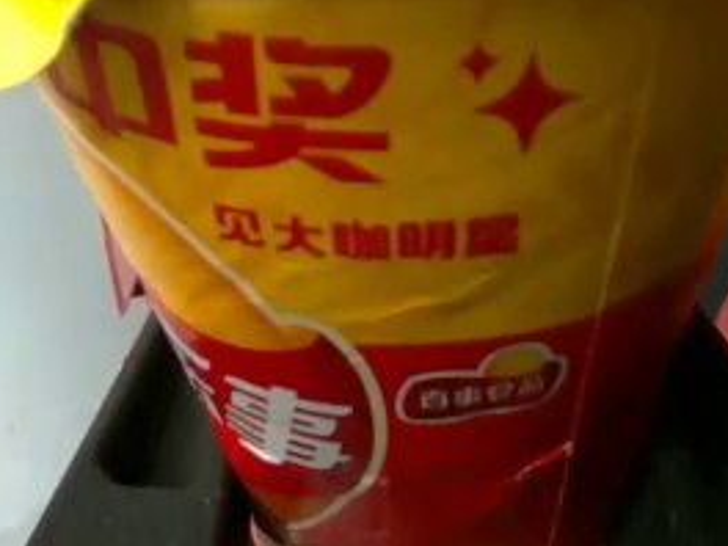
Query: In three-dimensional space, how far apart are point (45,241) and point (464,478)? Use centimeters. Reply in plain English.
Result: From point (45,241) to point (464,478) it is 150.0 centimetres.
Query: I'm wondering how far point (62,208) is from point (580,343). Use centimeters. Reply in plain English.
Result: Measured point to point, point (580,343) and point (62,208) are 154.2 centimetres apart.
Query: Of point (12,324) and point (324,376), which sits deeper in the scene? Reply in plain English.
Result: Comparing point (324,376) and point (12,324), the more distant object is point (12,324).
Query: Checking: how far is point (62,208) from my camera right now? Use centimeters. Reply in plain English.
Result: In this image, the depth of point (62,208) is roughly 151.2 centimetres.
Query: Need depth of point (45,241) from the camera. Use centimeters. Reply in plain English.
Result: From the lens, point (45,241) is about 147.6 centimetres away.
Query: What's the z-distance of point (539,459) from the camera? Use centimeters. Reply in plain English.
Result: Measured from the camera, point (539,459) is 7.7 centimetres away.
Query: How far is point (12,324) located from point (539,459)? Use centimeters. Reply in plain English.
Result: As the crow flies, point (12,324) to point (539,459) is 143.0 centimetres.
